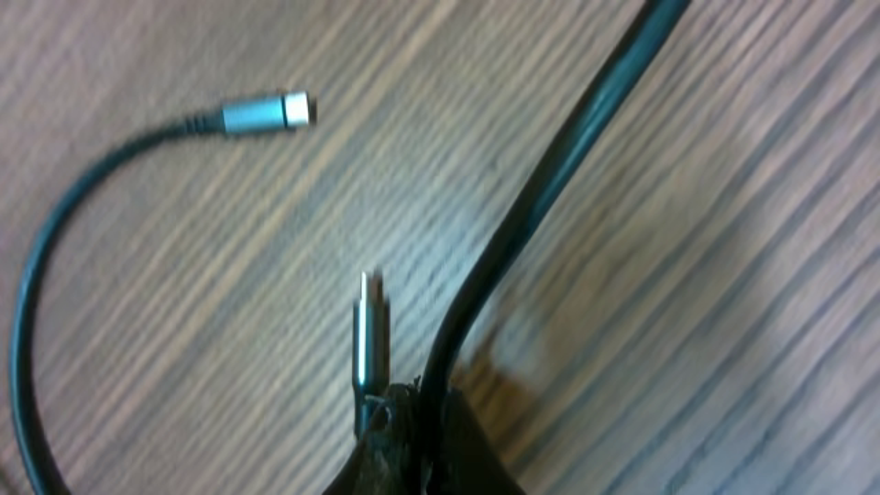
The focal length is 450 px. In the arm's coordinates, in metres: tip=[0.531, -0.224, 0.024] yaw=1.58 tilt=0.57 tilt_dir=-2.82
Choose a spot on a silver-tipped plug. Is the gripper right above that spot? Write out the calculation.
Silver-tipped plug: pixel (371, 336)
Where the gripper would land: (454, 384)
Gap right in the picture ≈ -0.023 m
Gap up in the picture ≈ 0.013 m
Picture right, in the arm's axes = (cos(yaw), sin(yaw)) = (cos(1.58), sin(1.58)) = (-0.009, 1.000)
Picture up, in the arm's axes = (-sin(yaw), cos(yaw)) = (-1.000, -0.009)
Move = gap right × picture right + gap up × picture up = -0.023 × (-0.009, 1.000) + 0.013 × (-1.000, -0.009) = (-0.013, -0.023) m
Goal = tip + move = (0.531, -0.224) + (-0.013, -0.023) = (0.518, -0.247) m
Length of the move = √((-0.013)² + (-0.023)²) = 0.026 m
Lined up (within 0.02 m)? 0.026 ≥ 0.02, so no
